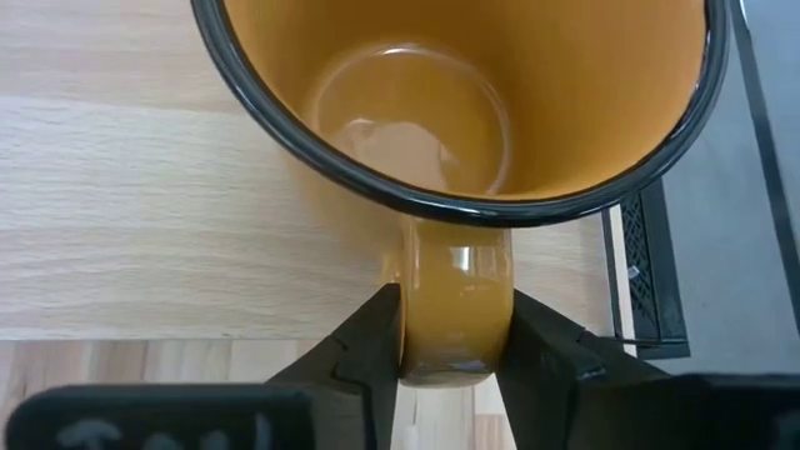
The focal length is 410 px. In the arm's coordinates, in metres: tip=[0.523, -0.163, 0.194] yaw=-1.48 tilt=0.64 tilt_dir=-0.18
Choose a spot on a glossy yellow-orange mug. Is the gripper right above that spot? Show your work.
Glossy yellow-orange mug: pixel (473, 118)
Spot straight below the gripper: (438, 295)
Gap right in the picture ≈ 0.019 m
Gap up in the picture ≈ 0.066 m
Picture right, in the arm's axes = (cos(yaw), sin(yaw)) = (cos(-1.48), sin(-1.48)) = (0.091, -0.996)
Picture up, in the arm's axes = (-sin(yaw), cos(yaw)) = (0.996, 0.091)
Move = gap right × picture right + gap up × picture up = 0.019 × (0.091, -0.996) + 0.066 × (0.996, 0.091) = (0.067, -0.013) m
Target = tip + move = (0.523, -0.163) + (0.067, -0.013) = (0.590, -0.176) m
Length of the move = √(0.067² + (-0.013)²) = 0.068 m
Lined up (within 0.02 m)? 0.068 ≥ 0.02, so no
